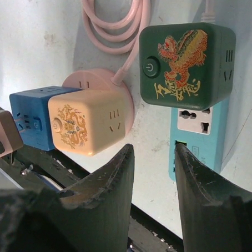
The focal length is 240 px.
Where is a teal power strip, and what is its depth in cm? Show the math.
Location: (198, 135)
Endpoints: (170, 137), (224, 139)
Span in the image = sqrt((224 - 170)^2 + (139 - 137)^2) = 54 px
Actual span: about 5.3 cm
Distance = focal length * actual span / span in the image = 240 * 5.3 / 54 = 23.6 cm
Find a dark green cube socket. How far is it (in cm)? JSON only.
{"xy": [186, 57], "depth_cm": 15.4}
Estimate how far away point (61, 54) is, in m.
0.33
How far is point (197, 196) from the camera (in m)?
0.07
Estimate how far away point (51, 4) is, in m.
0.32
